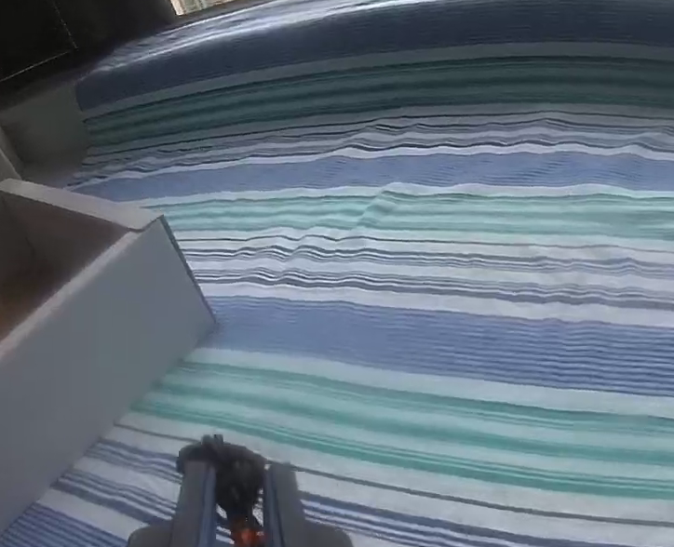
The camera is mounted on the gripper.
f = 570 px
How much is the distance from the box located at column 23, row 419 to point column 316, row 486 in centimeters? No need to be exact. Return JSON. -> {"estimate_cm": 18}
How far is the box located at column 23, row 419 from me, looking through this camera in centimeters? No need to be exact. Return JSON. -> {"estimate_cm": 30}
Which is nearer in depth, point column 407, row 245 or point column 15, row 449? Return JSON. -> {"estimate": "point column 15, row 449"}
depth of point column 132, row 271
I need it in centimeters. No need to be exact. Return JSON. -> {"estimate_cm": 35}
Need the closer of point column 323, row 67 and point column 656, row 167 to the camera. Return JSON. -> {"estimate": "point column 656, row 167"}
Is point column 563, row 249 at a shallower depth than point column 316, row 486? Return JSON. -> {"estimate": false}
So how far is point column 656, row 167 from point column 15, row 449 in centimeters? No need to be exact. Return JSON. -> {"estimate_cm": 54}
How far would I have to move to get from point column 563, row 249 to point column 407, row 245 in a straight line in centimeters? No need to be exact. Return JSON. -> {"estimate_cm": 12}
